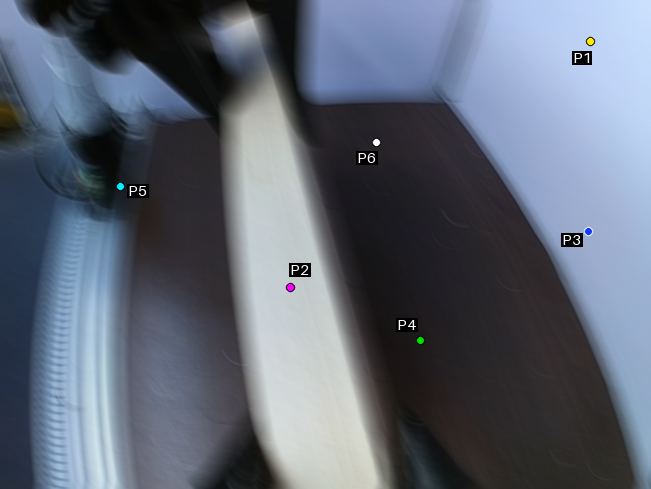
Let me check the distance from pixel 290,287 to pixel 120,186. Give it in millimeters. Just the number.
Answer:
552
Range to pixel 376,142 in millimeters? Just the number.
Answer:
641
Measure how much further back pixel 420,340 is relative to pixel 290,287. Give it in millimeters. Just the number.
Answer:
338
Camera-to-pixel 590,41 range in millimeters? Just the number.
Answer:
384
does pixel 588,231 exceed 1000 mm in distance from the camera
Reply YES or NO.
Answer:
NO
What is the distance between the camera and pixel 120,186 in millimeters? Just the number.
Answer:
507
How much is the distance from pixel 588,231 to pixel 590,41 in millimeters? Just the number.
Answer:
323
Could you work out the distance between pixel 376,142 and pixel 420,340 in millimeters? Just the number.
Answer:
385
